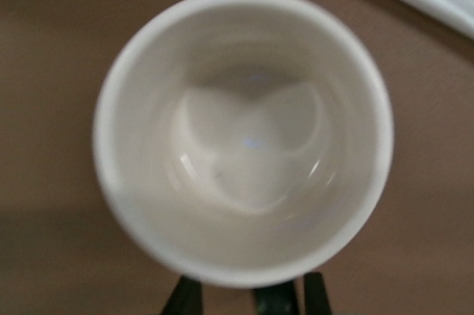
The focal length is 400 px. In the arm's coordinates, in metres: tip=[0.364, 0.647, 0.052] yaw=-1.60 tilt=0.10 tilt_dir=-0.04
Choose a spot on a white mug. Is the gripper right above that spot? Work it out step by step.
White mug: at (245, 133)
Spot straight below the gripper: (252, 290)
Error right in the image ≈ -0.004 m
Error up in the image ≈ 0.065 m
Image right, in the arm's axes = (cos(yaw), sin(yaw)) = (cos(-1.60), sin(-1.60)) = (-0.029, -1.000)
Image up, in the arm's axes = (-sin(yaw), cos(yaw)) = (1.000, -0.029)
Move = error right · image right + error up · image up = -0.004 · (-0.029, -1.000) + 0.065 · (1.000, -0.029) = (0.065, 0.002) m
New position = tip + move = (0.364, 0.647) + (0.065, 0.002) = (0.429, 0.649) m
Distance to move = √(0.065² + 0.002²) = 0.065 m
Lined up (within 0.02 m)? 0.065 ≥ 0.02, so no
